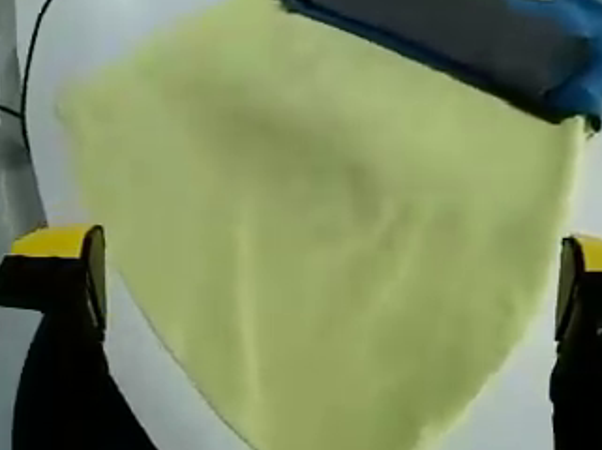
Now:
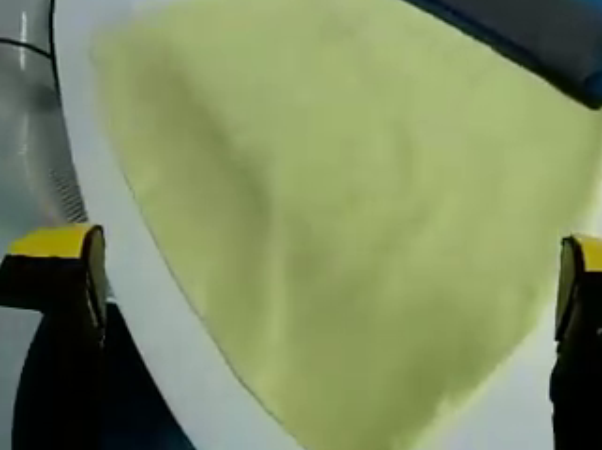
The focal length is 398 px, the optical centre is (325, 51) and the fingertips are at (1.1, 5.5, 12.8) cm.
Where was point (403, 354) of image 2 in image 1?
[384, 380]
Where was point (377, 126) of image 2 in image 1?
[337, 161]
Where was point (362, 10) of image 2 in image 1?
[317, 48]
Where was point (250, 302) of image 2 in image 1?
[226, 344]
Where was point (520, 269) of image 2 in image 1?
[495, 285]
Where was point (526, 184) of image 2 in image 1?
[490, 205]
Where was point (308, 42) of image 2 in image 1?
[265, 84]
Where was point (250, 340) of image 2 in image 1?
[230, 382]
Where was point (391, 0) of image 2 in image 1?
[343, 36]
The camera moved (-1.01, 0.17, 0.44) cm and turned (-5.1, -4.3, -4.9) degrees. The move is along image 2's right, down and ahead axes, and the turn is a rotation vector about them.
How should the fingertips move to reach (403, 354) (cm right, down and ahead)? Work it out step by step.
Same point in image 1: (384, 380)
Lens distortion: too large to triangulate
Depth ~ 12.7 cm
Right of the camera ~ 3.2 cm
Down from the camera ~ 12.6 cm
From the fingertips = (right, down, depth) - fingertips = (3.2, 12.6, 12.7) - (1.1, 5.5, 12.8) = (2.1, 7.1, -0.1) cm
Between the fingers? no
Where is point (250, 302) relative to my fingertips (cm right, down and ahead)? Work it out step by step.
Same point in image 1: (226, 344)
Lens distortion: too large to triangulate
Depth ~ 15.3 cm
Right of the camera ~ -3.4 cm
Down from the camera ~ 11.5 cm
From the fingertips = (right, down, depth) - fingertips = (-3.4, 11.5, 15.3) - (1.1, 5.5, 12.8) = (-4.5, 6.0, 2.5) cm
Between the fingers? no
